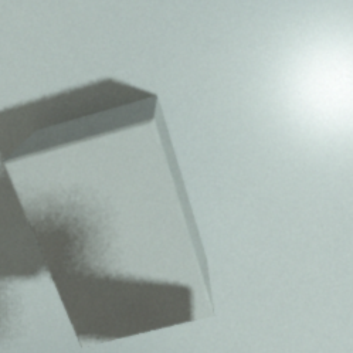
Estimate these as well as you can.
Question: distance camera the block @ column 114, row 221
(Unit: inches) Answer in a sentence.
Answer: The camera sees the block @ column 114, row 221 at a depth of 4.2in.

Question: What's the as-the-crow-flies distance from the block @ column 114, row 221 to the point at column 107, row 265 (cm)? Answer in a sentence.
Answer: The vector from the block @ column 114, row 221 to the point at column 107, row 265 has a length of 1.1cm.

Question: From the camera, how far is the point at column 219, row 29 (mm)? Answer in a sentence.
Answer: Measured from the camera, the point at column 219, row 29 is 119mm away.

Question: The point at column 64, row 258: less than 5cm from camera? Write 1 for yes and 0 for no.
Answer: 0

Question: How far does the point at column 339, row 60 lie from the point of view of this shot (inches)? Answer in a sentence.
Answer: Seen from the camera, the point at column 339, row 60 lies at a depth of 4.8in.

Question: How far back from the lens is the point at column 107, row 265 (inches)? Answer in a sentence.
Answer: The distance from the camera to the point at column 107, row 265 is 4.3in.

